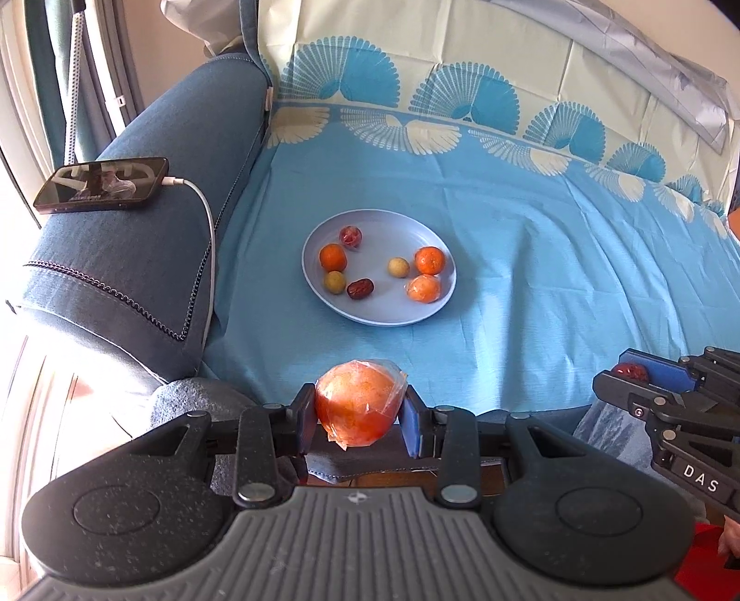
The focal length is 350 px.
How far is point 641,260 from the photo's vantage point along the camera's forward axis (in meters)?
0.519

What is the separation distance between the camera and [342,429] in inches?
4.90

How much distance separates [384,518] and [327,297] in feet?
1.148

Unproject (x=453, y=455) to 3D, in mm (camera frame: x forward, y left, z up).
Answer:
(75, -22, -35)

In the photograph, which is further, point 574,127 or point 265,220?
point 574,127

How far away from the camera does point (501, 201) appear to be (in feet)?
1.839

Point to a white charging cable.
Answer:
(211,225)

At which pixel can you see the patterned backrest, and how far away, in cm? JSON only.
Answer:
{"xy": [463, 93], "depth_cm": 63.0}

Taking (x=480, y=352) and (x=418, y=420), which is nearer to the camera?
(x=418, y=420)

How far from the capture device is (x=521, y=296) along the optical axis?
0.435 meters

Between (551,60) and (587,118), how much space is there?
7.21 inches

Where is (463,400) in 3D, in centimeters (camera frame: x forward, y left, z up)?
(35.2, -11.1, -9.9)

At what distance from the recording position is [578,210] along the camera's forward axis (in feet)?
1.912

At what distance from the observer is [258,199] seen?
488 millimetres

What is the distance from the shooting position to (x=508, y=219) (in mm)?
534

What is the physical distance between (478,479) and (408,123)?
75.6cm

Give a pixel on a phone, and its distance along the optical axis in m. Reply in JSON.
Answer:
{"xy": [102, 185], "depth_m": 0.262}

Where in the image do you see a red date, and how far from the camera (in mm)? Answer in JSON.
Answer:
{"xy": [360, 288], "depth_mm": 400}

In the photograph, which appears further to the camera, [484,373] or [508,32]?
[508,32]

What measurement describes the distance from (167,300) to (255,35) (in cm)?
61.5

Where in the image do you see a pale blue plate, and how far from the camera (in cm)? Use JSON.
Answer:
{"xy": [393, 315], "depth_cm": 39.8}

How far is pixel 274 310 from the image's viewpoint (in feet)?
1.250

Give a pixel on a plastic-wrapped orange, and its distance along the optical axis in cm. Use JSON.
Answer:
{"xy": [359, 405], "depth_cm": 12.3}
